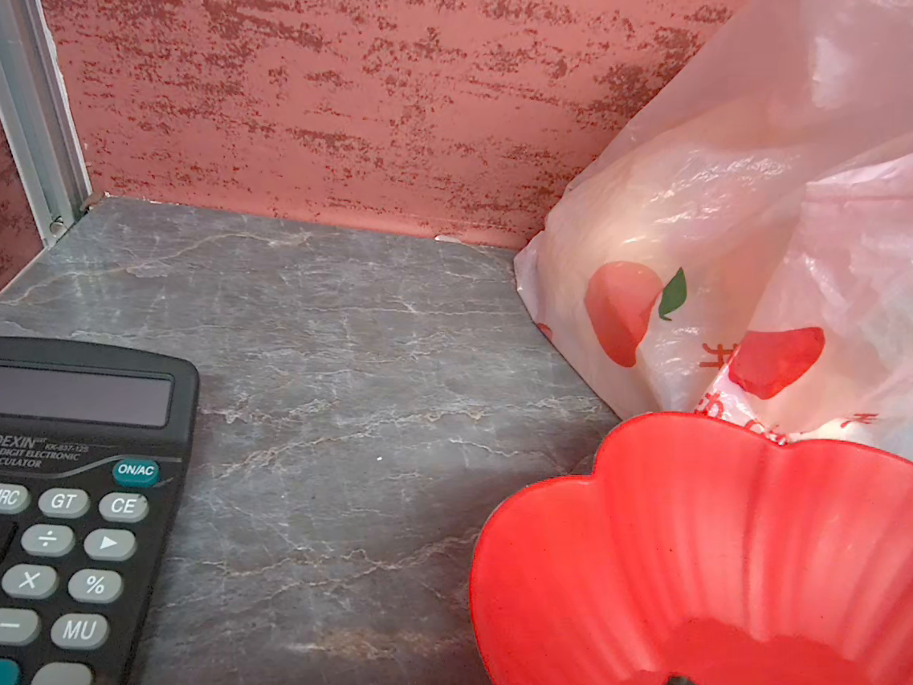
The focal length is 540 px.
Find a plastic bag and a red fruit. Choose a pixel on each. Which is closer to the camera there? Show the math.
Plastic bag: at (877, 201), depth ≈ 16.5 cm
Red fruit: at (775, 356), depth ≈ 20.6 cm
Depths: 16.5 < 20.6
Answer: plastic bag
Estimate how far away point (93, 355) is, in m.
0.23
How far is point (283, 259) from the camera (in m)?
0.38
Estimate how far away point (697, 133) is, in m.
0.29
